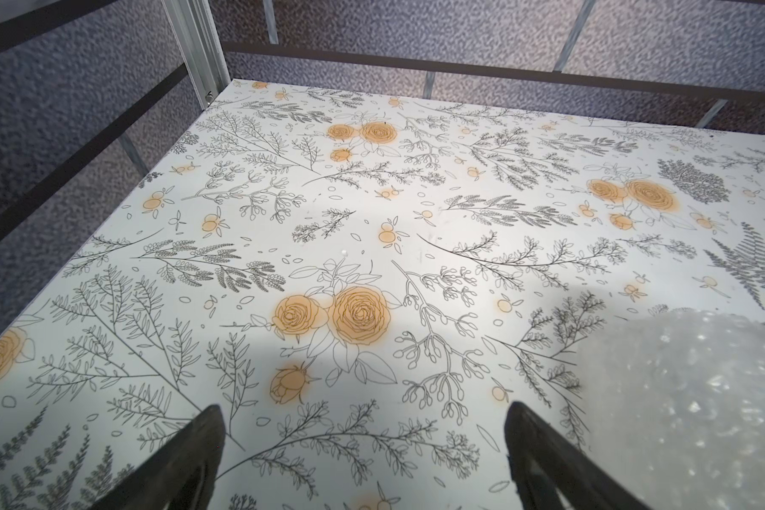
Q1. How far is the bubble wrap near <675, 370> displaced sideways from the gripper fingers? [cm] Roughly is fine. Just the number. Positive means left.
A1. -12

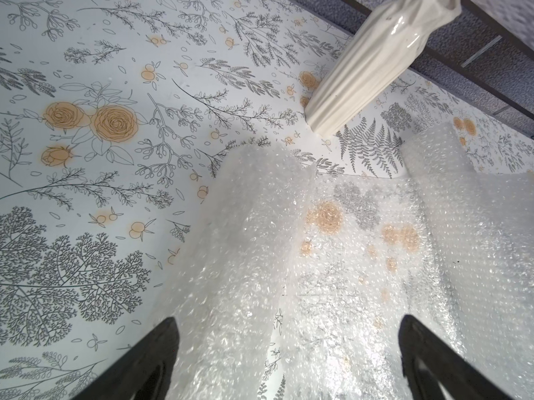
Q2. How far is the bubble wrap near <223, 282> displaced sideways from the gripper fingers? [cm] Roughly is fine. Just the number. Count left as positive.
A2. 5

